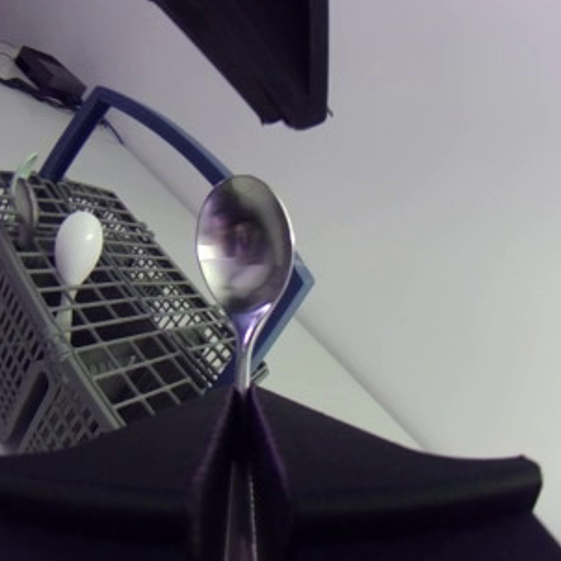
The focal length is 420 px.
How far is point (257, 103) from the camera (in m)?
0.116
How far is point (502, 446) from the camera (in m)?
0.622
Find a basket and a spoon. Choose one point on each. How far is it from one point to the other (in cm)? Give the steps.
Basket: at (80, 363), depth ~ 18.5 cm
Spoon: at (246, 231), depth ~ 11.2 cm
Difference across the image ~ 9.3 cm
Depth difference = 18.5 - 11.2 = 7.3 cm
Straight-line distance = sqrt(difference across the image**2 + depth difference**2) = sqrt(9.3**2 + 7.3**2) = 11.8 cm
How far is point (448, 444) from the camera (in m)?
0.668
